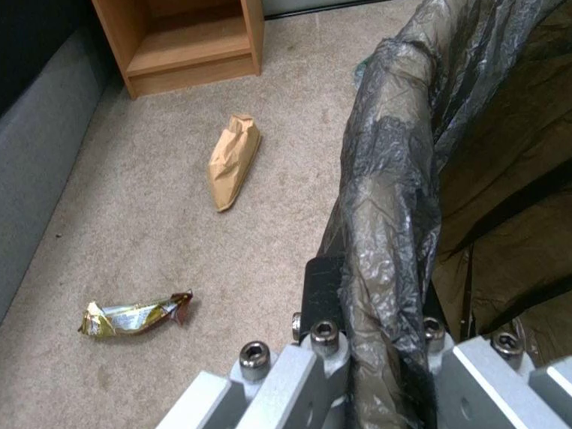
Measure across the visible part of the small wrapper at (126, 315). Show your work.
Actual size ≈ 16.5 cm
Endpoints: (81, 321), (185, 309)
Size in the image = sqrt((185 - 81)^2 + (321 - 309)^2) = 105 px
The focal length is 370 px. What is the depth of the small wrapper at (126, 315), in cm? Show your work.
Depth = focal length * actual size / size in the image = 370 * 16.5 / 105 = 58.1 cm
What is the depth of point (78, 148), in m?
0.92
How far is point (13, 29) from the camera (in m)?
0.73
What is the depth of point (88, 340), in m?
0.61
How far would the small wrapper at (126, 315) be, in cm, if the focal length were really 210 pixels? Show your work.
Depth = focal length * actual size / size in the image = 210 * 16.5 / 105 = 33.0 cm
